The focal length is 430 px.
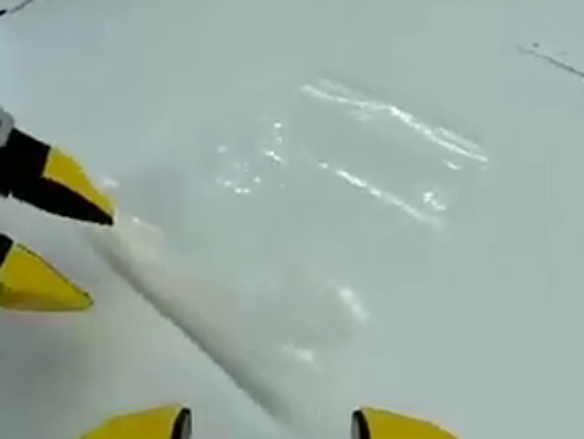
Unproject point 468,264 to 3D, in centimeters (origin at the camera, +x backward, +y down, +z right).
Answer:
(-20.7, 2.4, 9.1)

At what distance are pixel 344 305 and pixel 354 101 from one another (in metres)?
0.168

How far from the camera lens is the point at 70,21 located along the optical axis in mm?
512

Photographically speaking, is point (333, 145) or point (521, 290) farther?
point (333, 145)

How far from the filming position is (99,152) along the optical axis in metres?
0.291

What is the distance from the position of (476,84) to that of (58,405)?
0.354 metres

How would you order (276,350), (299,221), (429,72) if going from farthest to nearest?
1. (429,72)
2. (299,221)
3. (276,350)

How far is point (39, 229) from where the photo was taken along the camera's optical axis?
242 mm

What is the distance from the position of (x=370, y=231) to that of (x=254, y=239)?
0.205ft

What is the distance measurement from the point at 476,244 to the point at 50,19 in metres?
0.661

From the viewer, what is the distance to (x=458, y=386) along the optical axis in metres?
0.166

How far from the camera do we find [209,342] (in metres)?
0.190

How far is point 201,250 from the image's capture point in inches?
8.93

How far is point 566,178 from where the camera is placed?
0.236 m

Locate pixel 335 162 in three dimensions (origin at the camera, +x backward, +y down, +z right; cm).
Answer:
(-26.4, -3.5, 2.7)

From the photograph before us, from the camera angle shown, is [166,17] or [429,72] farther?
[166,17]

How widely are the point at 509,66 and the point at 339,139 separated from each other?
0.612ft

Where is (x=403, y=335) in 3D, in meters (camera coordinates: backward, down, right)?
(-0.186, 0.053, 0.051)

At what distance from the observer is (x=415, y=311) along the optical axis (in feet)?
0.634

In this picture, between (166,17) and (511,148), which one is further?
(166,17)

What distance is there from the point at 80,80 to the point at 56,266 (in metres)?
0.236

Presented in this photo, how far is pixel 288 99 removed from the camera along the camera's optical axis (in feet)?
1.037

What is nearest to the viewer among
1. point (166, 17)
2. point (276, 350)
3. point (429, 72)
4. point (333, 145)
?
point (276, 350)
